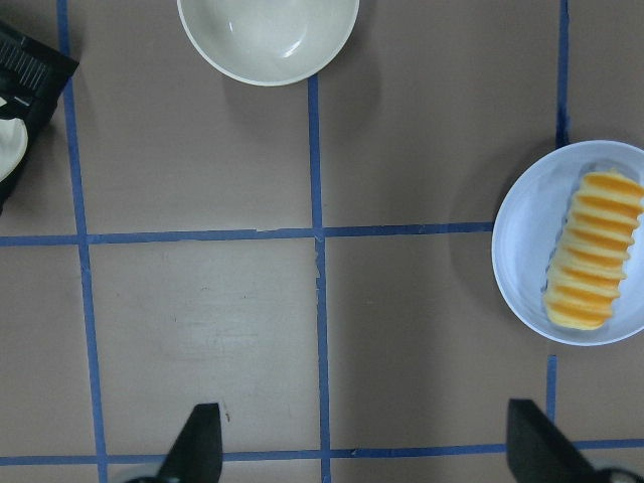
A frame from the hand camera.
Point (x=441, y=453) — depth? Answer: It's 19.8 inches away.
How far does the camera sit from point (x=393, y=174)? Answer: 18.4 inches or so.
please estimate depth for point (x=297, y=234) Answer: The depth is 18.7 inches.
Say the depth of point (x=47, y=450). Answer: I'd say 19.7 inches.
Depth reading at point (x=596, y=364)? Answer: About 19.5 inches.
